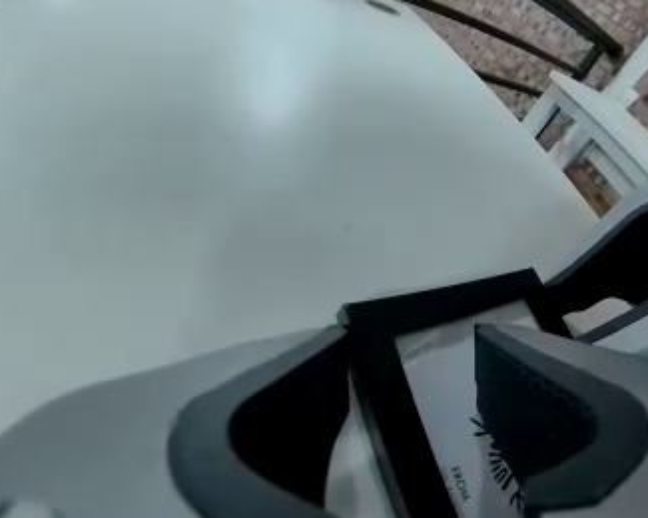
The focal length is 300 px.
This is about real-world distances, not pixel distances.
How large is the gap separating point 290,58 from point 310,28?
0.289ft

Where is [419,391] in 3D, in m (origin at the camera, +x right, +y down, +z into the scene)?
(0.035, 0.054, 0.115)

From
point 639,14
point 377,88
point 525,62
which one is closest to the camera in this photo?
point 377,88

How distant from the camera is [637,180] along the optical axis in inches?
17.68

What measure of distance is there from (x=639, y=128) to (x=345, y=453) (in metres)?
1.272

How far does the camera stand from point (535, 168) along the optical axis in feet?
0.762

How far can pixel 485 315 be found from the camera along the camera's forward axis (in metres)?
0.133

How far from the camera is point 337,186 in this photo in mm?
168

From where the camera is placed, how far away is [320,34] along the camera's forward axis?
0.889ft

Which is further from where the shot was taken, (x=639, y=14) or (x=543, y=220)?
(x=639, y=14)

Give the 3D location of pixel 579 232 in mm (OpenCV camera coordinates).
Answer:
(214, -12, 196)

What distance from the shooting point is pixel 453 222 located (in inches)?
6.80

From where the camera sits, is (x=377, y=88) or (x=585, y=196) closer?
(x=377, y=88)

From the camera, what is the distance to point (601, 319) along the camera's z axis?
154 millimetres

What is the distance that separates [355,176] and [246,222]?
0.070 m

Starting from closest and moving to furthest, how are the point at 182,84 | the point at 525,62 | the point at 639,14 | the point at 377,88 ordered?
the point at 182,84, the point at 377,88, the point at 639,14, the point at 525,62

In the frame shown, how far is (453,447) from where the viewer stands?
0.348ft

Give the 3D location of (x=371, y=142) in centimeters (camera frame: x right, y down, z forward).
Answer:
(3.1, -8.0, 19.5)

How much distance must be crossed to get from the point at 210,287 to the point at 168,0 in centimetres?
31.7

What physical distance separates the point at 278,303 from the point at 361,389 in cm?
4.7

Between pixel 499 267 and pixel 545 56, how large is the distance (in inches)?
50.38

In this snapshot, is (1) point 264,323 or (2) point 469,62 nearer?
(1) point 264,323

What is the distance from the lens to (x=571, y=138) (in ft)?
3.300
